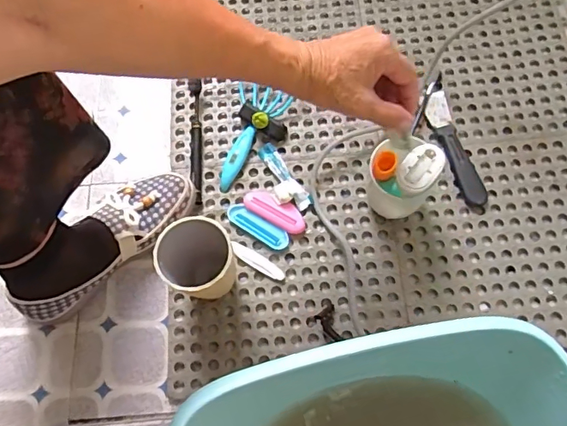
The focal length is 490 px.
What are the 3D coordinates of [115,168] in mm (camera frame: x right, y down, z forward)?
(-232, -61, 675)

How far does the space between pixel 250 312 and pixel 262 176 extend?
181 millimetres

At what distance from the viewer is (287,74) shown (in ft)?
1.299

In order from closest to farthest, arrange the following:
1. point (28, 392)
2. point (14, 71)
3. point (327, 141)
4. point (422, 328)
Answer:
point (14, 71) < point (422, 328) < point (28, 392) < point (327, 141)

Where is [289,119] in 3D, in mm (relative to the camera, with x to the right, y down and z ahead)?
(8, -130, 685)

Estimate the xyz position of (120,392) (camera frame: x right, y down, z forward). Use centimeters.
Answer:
(-19.1, 20.9, 57.3)

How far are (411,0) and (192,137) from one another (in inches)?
15.81

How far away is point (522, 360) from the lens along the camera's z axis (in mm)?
388

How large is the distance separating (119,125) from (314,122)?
0.911 feet

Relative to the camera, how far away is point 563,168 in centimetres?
64.4

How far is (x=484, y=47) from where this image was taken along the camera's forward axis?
71.8 cm

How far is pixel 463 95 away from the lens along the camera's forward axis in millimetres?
689

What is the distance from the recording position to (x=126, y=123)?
69.9cm

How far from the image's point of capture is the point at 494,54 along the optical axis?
0.714 metres

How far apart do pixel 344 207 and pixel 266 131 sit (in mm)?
146

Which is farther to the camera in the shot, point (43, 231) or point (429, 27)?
point (429, 27)

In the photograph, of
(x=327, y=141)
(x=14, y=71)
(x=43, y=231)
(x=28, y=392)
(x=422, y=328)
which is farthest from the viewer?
(x=327, y=141)

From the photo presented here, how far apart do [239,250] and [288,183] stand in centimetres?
10.7

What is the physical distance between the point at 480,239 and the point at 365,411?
0.287m

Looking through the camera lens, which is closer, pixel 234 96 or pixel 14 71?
pixel 14 71

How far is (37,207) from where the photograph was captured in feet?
1.493

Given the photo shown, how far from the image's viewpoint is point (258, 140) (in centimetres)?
66.9

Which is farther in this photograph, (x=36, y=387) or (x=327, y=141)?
(x=327, y=141)
